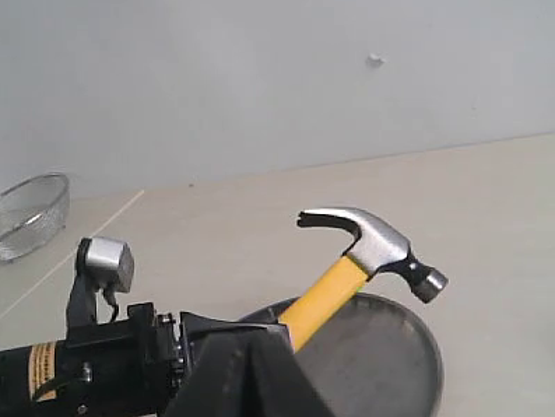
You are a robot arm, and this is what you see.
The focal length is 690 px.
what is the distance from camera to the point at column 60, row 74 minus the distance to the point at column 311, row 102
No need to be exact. 174 millimetres
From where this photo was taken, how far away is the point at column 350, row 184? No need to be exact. 870 millimetres
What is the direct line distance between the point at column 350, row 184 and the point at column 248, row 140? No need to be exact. 199 millimetres
